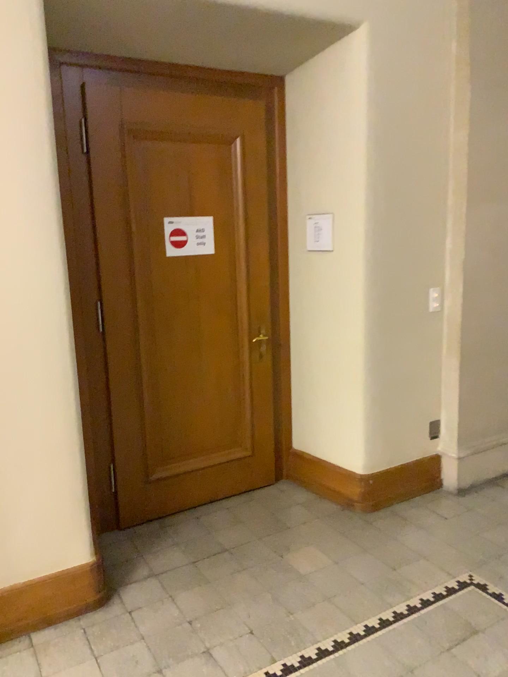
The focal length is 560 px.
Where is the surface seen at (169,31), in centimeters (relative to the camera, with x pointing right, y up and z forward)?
(-39, 142, 265)

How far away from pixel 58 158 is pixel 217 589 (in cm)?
205

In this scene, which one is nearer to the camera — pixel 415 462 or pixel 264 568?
pixel 264 568

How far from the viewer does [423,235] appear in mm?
3285

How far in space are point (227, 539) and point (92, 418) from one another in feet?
3.24

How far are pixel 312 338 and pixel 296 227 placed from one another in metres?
0.69

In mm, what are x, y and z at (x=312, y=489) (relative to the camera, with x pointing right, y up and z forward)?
(379, -1012, 3584)

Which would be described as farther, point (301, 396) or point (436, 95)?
point (301, 396)

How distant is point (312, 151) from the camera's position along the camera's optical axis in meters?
3.26

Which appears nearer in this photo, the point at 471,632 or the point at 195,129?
the point at 471,632

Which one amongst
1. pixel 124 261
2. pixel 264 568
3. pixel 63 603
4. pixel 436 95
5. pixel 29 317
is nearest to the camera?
pixel 29 317

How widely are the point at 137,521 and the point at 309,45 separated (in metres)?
2.80

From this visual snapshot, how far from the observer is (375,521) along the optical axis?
10.5ft

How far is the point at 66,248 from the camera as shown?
7.73 feet

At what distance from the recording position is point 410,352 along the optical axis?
3.38 metres

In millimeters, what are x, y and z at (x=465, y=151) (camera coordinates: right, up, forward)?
(1227, 1040, 3232)

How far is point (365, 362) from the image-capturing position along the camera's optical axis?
3.21 metres

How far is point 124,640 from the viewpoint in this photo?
231cm

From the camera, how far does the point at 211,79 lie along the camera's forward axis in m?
3.11

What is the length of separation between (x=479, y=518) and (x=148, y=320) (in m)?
2.18

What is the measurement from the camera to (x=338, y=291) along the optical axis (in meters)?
3.22

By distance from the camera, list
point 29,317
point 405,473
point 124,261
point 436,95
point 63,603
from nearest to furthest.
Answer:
point 29,317 < point 63,603 < point 124,261 < point 436,95 < point 405,473

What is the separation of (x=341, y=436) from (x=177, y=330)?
117cm
